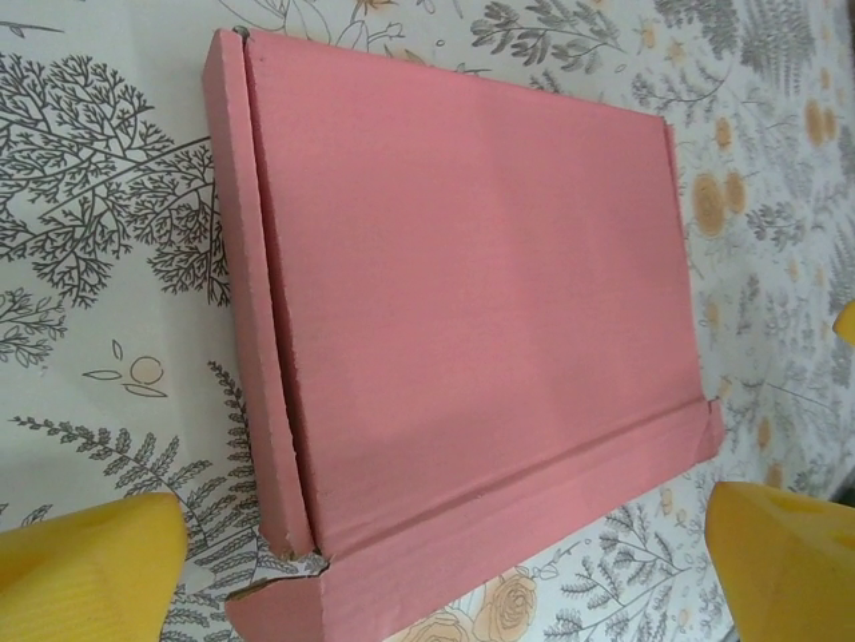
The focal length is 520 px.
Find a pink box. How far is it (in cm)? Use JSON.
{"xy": [456, 248], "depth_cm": 15.8}
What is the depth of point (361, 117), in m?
0.14
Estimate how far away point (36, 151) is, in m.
0.12
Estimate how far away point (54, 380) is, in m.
0.12
